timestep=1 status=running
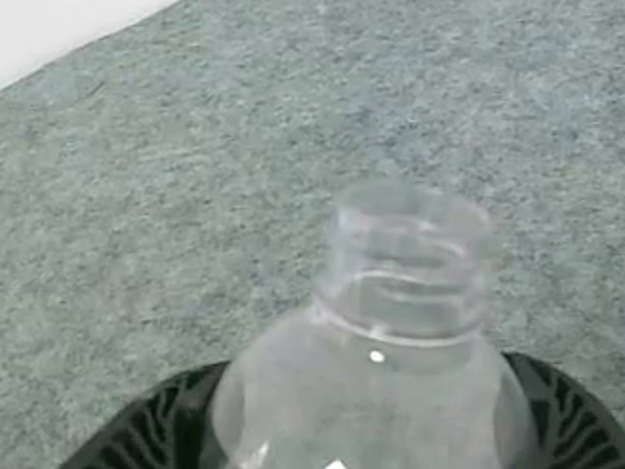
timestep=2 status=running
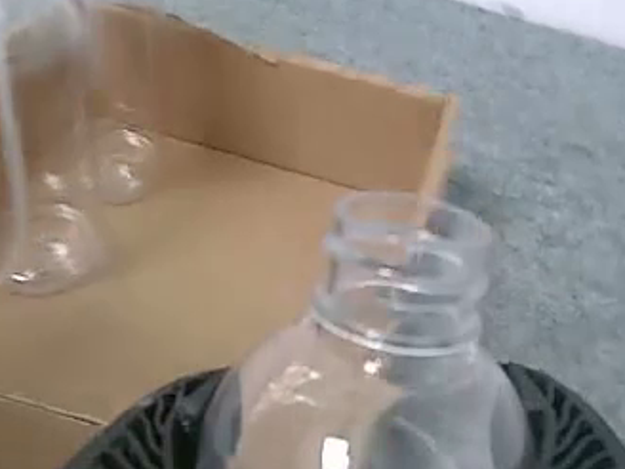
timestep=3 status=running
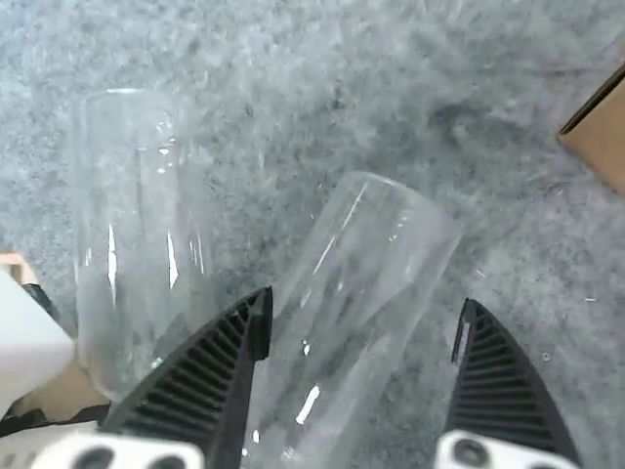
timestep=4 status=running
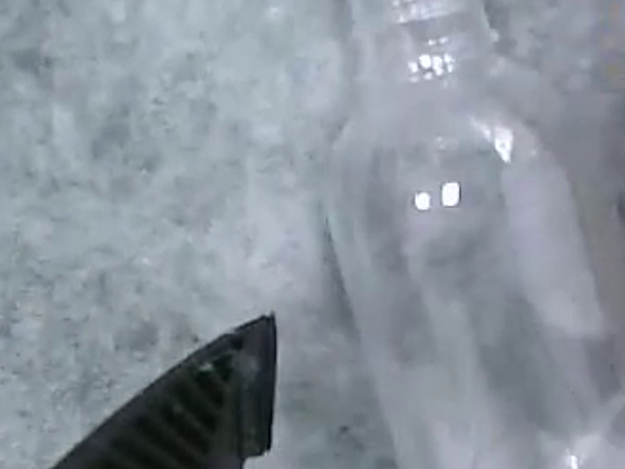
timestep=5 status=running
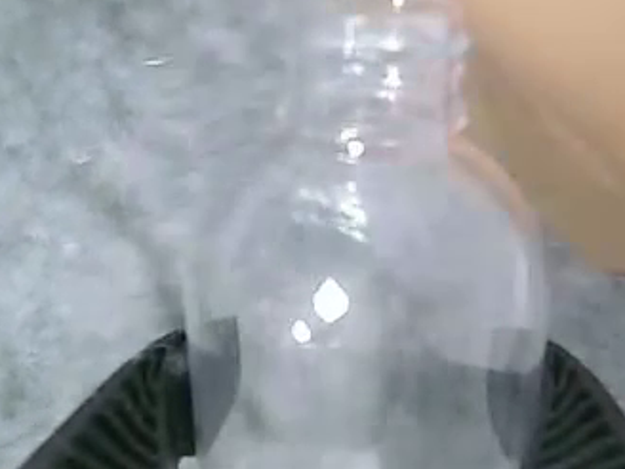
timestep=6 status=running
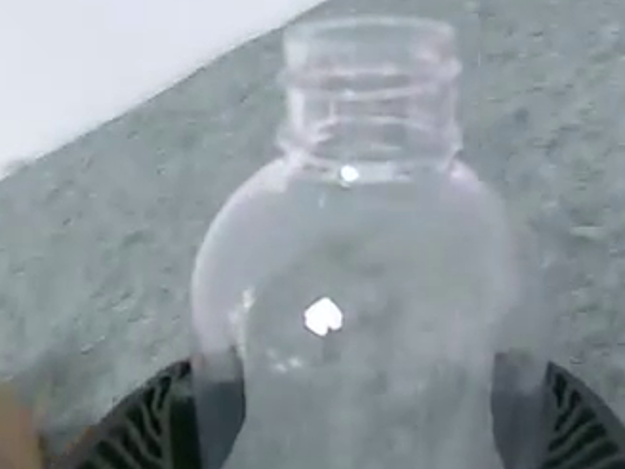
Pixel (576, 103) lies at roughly 29 centimeters from the camera.
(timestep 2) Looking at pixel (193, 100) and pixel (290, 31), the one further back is pixel (290, 31).
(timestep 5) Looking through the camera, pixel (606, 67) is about 20 centimeters away.
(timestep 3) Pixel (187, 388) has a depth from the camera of 10 centimeters.
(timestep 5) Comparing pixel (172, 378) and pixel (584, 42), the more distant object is pixel (584, 42).
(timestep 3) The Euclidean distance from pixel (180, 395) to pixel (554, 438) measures 7 centimeters.
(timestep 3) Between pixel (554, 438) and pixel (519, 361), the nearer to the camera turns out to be pixel (554, 438).
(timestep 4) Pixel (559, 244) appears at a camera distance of 16 centimeters.
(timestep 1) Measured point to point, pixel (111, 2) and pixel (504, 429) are 30 centimeters apart.
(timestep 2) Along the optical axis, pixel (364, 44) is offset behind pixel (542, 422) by 24 centimeters.
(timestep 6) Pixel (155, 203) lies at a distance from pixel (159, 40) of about 8 centimeters.
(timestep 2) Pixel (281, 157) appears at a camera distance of 30 centimeters.
